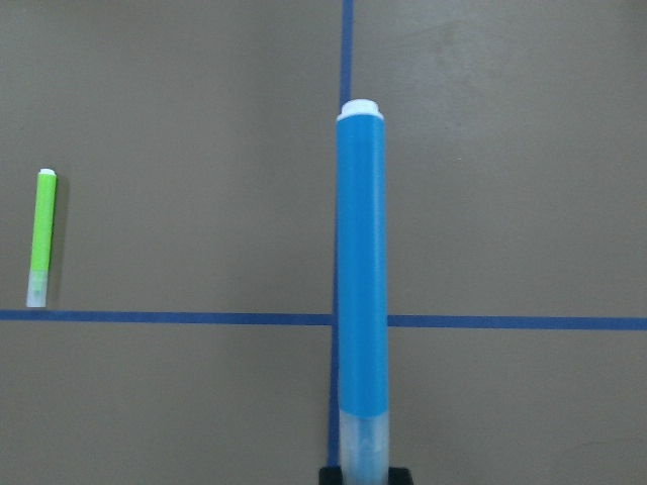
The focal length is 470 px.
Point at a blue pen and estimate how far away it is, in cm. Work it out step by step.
Position in the image: (360, 121)
Opposite edges: (338, 292), (385, 291)
Size in the image = sqrt((385 - 338)^2 + (292 - 291)^2) = 47 px
Actual size: about 1.4 cm
Depth = focal length * actual size / size in the image = 470 * 1.4 / 47 = 14.0 cm
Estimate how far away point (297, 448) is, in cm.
40.0
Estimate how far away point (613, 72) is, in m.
0.392
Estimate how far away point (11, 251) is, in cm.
45.7
